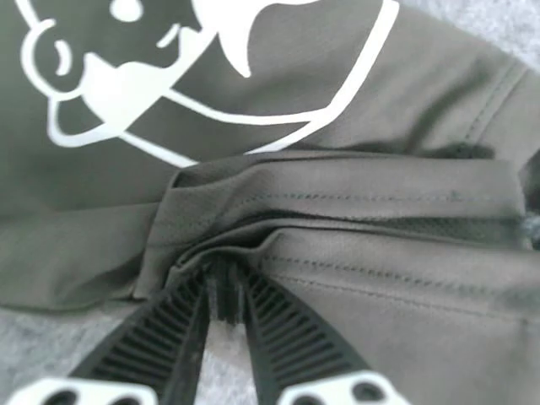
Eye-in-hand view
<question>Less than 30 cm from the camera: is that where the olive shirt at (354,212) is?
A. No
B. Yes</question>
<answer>B</answer>
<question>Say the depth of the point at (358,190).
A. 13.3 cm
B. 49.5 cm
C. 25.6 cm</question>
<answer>A</answer>
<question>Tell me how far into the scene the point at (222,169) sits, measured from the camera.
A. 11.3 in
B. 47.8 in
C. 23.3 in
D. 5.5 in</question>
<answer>D</answer>
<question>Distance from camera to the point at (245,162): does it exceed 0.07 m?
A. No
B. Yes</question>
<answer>B</answer>
